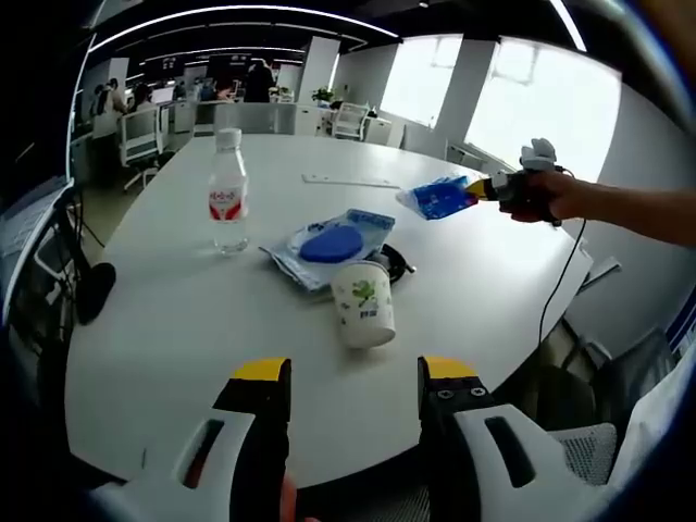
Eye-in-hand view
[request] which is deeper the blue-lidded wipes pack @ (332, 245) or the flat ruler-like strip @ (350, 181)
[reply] Farther: the flat ruler-like strip
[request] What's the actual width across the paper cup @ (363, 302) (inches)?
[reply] Probably around 2 inches.
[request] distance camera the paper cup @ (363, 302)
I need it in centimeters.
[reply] Maybe 22 centimeters.
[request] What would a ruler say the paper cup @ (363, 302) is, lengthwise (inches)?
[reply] It measures roughly 4 inches.
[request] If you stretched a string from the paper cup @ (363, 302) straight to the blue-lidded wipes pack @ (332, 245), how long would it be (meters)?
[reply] Around 0.14 meters.
